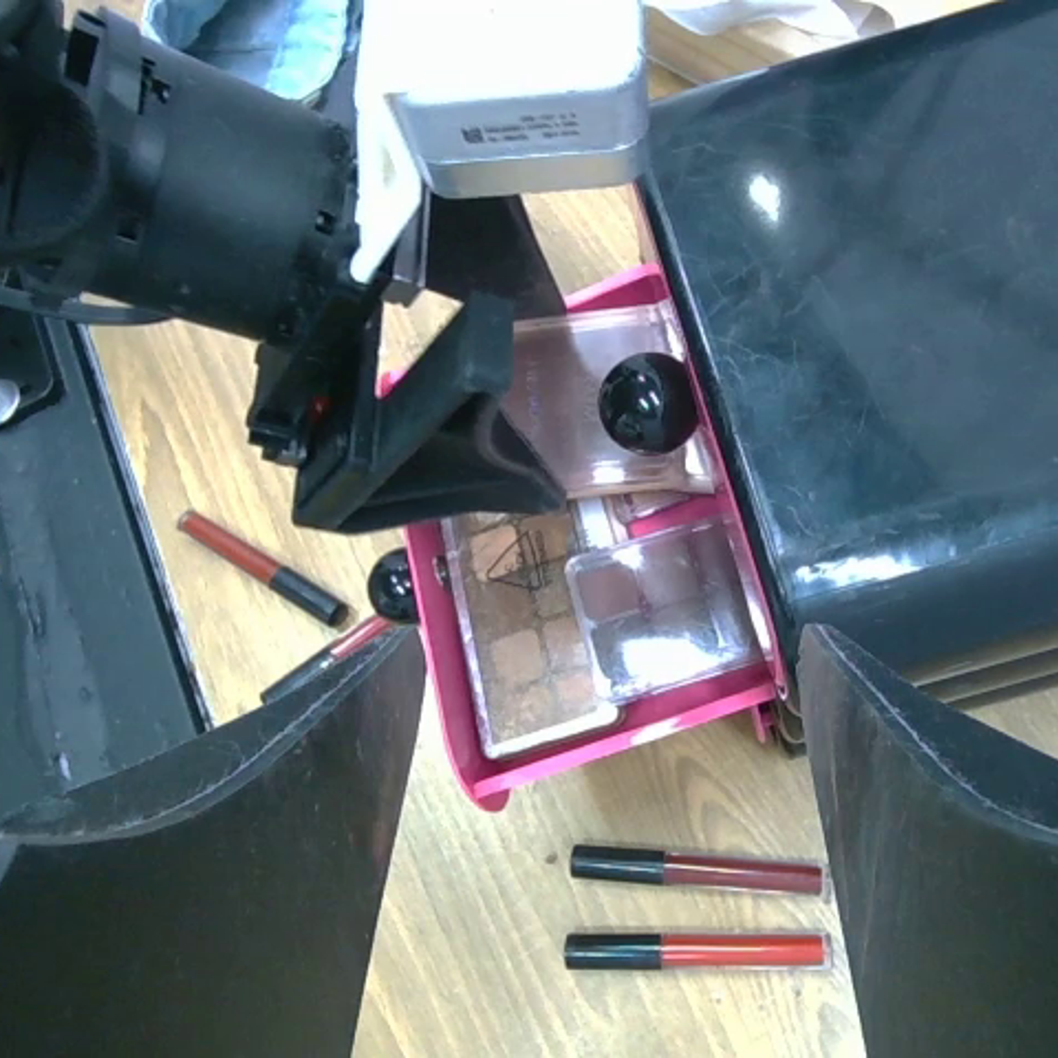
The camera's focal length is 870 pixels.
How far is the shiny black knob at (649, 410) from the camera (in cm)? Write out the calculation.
True span ~ 2.9 cm
Edge pixels: (649, 353), (649, 452)
Span in pixels = 452 - 353 = 99 px
Distance = focal length * true span / span in pixels = 870 * 2.9 / 99 = 25.5 cm
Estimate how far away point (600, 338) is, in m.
0.312
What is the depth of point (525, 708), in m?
0.300
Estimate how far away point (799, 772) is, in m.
0.361
